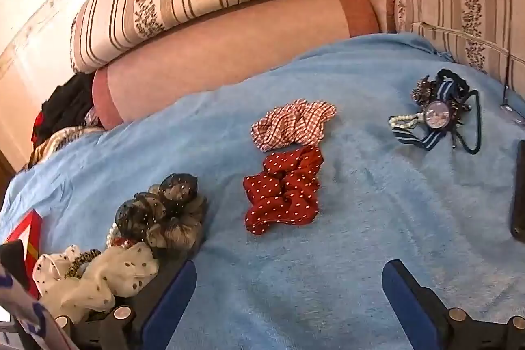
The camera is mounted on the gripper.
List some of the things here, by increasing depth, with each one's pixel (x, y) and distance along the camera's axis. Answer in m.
- black sheer scrunchie: [170, 215]; 0.209 m
- red polka dot scrunchie: [285, 191]; 0.215 m
- red polka dot scrunchie: [300, 121]; 0.269 m

